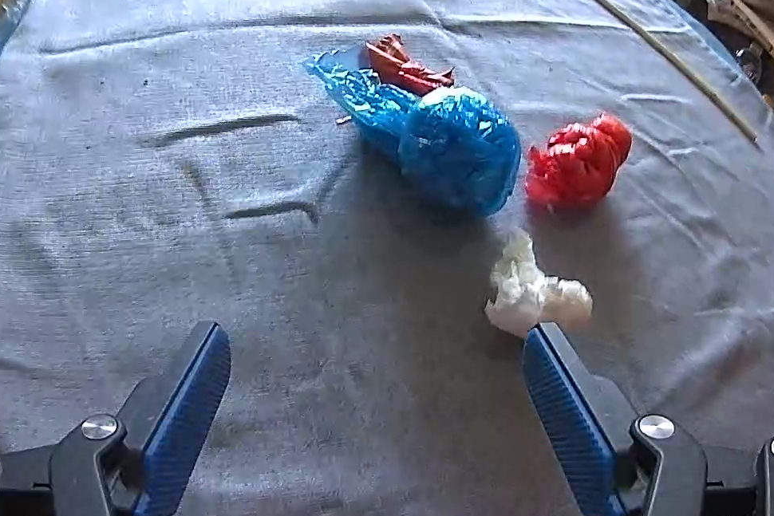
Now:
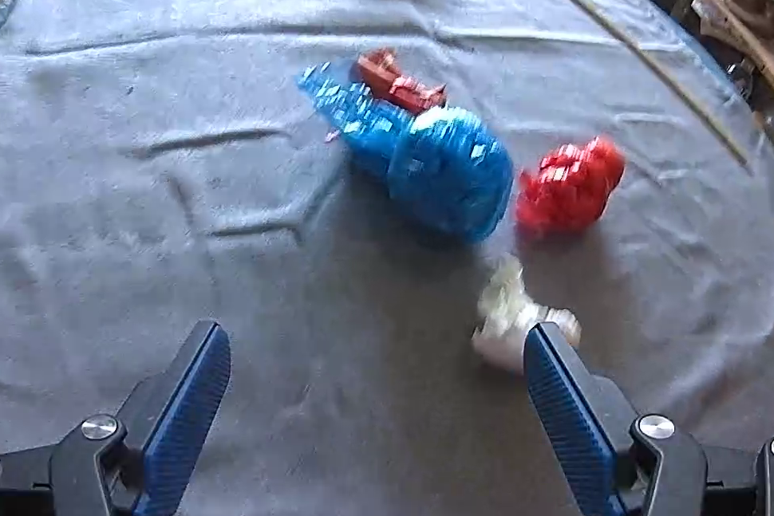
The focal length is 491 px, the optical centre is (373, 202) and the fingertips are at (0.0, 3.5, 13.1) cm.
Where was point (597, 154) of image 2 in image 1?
[603, 129]
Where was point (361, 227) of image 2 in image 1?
[374, 205]
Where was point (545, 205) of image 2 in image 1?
[554, 181]
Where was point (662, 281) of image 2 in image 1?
[673, 255]
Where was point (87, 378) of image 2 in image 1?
[105, 359]
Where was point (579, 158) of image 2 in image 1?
[586, 133]
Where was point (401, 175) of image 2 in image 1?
[411, 154]
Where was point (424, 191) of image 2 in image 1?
[432, 166]
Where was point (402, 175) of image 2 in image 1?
[412, 153]
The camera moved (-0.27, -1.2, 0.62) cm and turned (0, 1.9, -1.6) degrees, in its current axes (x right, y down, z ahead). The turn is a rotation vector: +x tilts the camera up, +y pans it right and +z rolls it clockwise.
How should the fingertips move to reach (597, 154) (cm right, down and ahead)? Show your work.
Match in image 1: (603, 129)
Lens distortion: too large to triangulate
Depth by eye ≈ 29.2 cm
Right of the camera ≈ 14.4 cm
Down from the camera ≈ -3.1 cm
Offset = (right, down, depth) - fingertips = (14.4, -3.1, 29.2) - (0.0, 3.5, 13.1) = (14.4, -6.6, 16.1) cm
Is that point where the fingertips would close? no
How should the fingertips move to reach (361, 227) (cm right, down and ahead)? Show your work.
Match in image 1: (374, 205)
Lens distortion: small
Without the rotation = (374, 205) rotated by (0, -1.9, 1.6) degrees = (358, 205)
Disparity in y = 205 - 227 = -22 px
Pixels from centre = 205 - 202 = 3 px
Depth = (focal length * move down - pixels from centre * move ahead) / disparity = (491 * (-1.2) - 3 * 0.62) / (-22) = (-589.2 - 1.86) / (-22) = -591.06 / (-22) = 26.9 cm
Right of the camera = (x - centre x) * depth / focal length = (361 - 373) * 26.9 / 491 = -0.7 cm
Down from the camera = (y - centre y) * depth / focal length = (227 - 202) * 26.9 / 491 = 1.4 cm
Offset = (right, down, depth) - fingertips = (-0.7, 1.4, 26.9) - (0.0, 3.5, 13.1) = (-0.7, -2.1, 13.8) cm
Is that point where the fingertips would close? no
